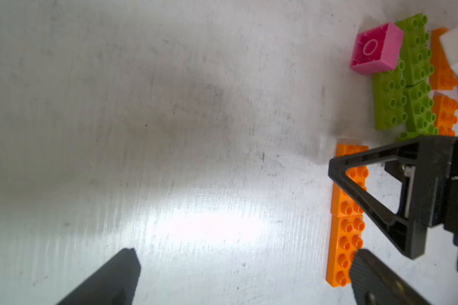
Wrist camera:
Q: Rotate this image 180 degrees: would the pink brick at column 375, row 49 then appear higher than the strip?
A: No
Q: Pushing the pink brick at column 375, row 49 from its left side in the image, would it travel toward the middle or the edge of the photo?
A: The edge
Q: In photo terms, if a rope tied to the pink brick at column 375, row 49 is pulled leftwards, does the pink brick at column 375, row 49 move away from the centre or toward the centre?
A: Toward the centre
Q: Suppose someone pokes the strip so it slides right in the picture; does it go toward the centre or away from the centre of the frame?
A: Away from the centre
